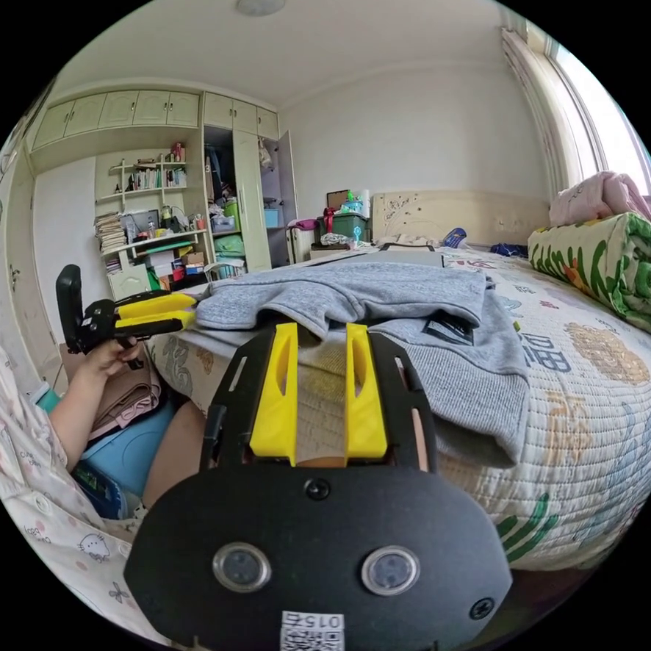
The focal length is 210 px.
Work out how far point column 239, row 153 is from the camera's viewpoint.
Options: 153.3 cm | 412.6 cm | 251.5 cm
251.5 cm
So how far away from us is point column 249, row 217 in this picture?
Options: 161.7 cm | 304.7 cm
304.7 cm
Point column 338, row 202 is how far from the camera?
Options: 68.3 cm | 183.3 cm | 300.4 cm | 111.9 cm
300.4 cm
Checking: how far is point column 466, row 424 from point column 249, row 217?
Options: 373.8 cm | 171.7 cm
373.8 cm
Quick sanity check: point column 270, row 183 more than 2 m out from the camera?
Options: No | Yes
Yes
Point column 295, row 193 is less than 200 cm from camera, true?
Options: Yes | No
No
